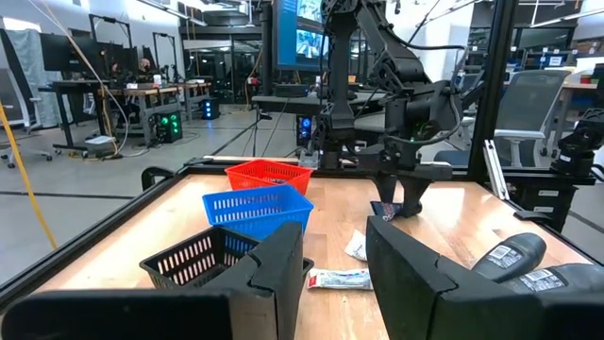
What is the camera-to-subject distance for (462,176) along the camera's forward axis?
754 millimetres

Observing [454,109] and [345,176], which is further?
[345,176]

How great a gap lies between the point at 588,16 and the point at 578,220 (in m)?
2.838

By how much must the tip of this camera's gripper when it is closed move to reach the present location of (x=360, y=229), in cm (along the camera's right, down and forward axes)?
(8.5, 7.5, 40.7)

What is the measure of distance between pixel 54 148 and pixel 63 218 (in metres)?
2.092

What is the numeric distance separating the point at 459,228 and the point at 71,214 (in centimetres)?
261.1

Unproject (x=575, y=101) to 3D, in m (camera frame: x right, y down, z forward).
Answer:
(2.925, -0.775, 3.269)

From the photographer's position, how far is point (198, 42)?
15.534 feet

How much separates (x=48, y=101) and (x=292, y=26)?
154.60 inches

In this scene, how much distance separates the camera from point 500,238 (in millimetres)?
489

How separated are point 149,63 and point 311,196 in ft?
14.817

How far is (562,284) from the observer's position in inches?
13.03

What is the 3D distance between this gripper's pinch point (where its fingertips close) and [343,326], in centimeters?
25.0

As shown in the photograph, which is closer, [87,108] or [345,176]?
[345,176]

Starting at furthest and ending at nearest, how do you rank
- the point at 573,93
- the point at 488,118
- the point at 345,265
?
the point at 573,93
the point at 488,118
the point at 345,265

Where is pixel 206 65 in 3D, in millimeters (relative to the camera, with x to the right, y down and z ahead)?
(-1558, -1706, 4829)

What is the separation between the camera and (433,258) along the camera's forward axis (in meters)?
0.073

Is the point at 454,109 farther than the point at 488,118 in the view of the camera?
No

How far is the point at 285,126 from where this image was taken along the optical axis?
4.099 meters

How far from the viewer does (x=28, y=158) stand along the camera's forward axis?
3495 millimetres

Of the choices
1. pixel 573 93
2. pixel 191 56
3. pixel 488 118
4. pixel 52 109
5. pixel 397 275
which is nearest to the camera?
pixel 397 275

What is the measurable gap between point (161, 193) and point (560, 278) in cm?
66.9

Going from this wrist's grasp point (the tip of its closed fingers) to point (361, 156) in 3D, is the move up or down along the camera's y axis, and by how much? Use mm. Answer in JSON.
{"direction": "up", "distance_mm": 48}

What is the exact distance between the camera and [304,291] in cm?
36.6

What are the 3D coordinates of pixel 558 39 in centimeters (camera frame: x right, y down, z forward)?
(321.2, -169.7, 383.2)

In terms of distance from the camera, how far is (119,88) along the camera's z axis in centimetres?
373.9

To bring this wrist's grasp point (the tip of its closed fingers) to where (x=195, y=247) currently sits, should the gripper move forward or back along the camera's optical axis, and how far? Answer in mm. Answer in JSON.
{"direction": "forward", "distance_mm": 268}
